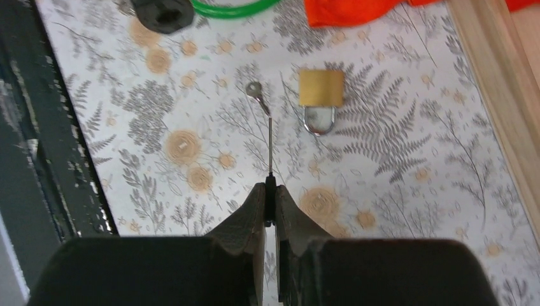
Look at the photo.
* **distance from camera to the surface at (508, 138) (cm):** 29
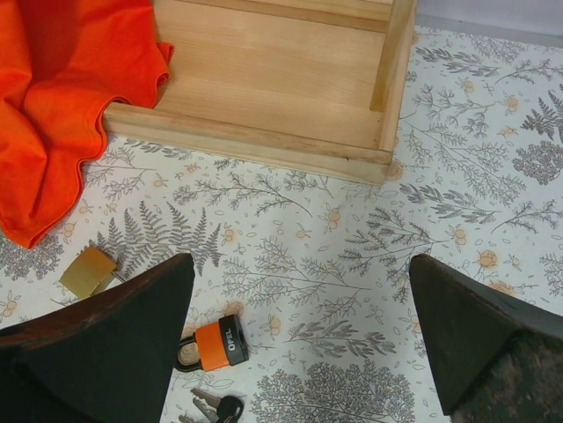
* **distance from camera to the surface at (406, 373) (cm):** 36
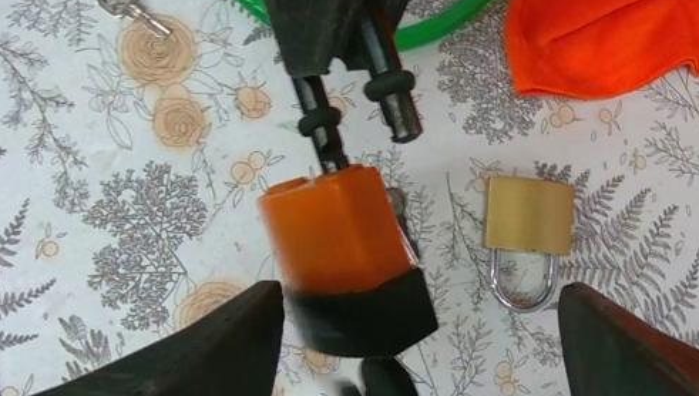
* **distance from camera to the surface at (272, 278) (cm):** 33
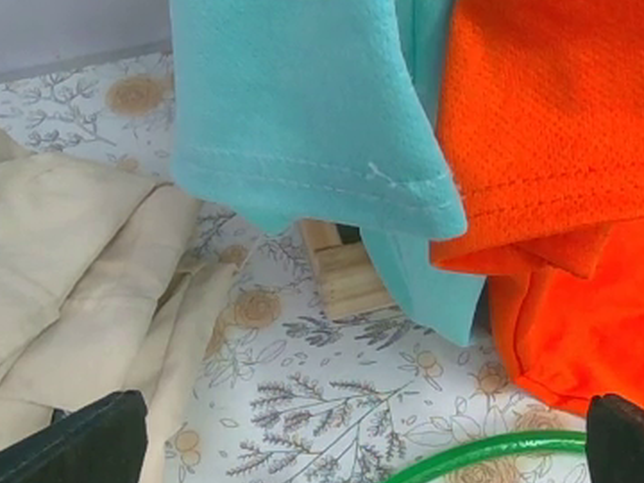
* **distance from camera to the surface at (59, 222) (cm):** 43
